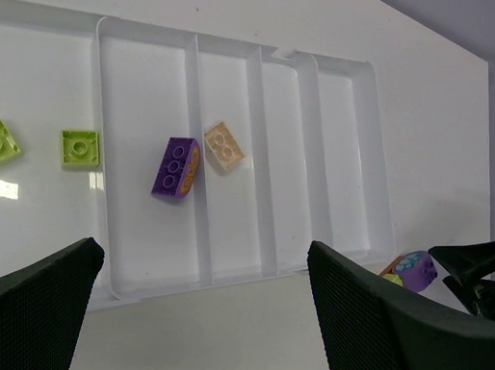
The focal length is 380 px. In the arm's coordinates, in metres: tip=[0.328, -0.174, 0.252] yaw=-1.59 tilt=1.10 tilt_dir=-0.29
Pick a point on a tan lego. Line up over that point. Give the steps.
Tan lego: at (221, 141)
Where the gripper would land: (95, 252)
Error right in the picture ~ 0.121 m
Error up in the picture ~ 0.121 m
Picture right, in the arm's axes = (cos(yaw), sin(yaw)) = (cos(-1.59), sin(-1.59)) = (-0.019, -1.000)
Picture up, in the arm's axes = (-sin(yaw), cos(yaw)) = (1.000, -0.019)
Move = error right * picture right + error up * picture up = 0.121 * (-0.019, -1.000) + 0.121 * (1.000, -0.019) = (0.119, -0.123) m
New position = tip + move = (0.328, -0.174) + (0.119, -0.123) = (0.447, -0.297) m
Distance to move = sqrt(0.119**2 + (-0.123)**2) = 0.171 m
Lined up to begin with (within 0.02 m)? 0.171 >= 0.02, so no
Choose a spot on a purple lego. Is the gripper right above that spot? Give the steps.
Purple lego: at (182, 155)
Where the gripper would land: (95, 252)
Error right in the picture ~ 0.072 m
Error up in the picture ~ 0.097 m
Picture right, in the arm's axes = (cos(yaw), sin(yaw)) = (cos(-1.59), sin(-1.59)) = (-0.019, -1.000)
Picture up, in the arm's axes = (-sin(yaw), cos(yaw)) = (1.000, -0.019)
Move = error right * picture right + error up * picture up = 0.072 * (-0.019, -1.000) + 0.097 * (1.000, -0.019) = (0.096, -0.074) m
New position = tip + move = (0.328, -0.174) + (0.096, -0.074) = (0.424, -0.248) m
Distance to move = sqrt(0.096**2 + (-0.074)**2) = 0.121 m
Lined up (within 0.02 m)? 0.121 >= 0.02, so no
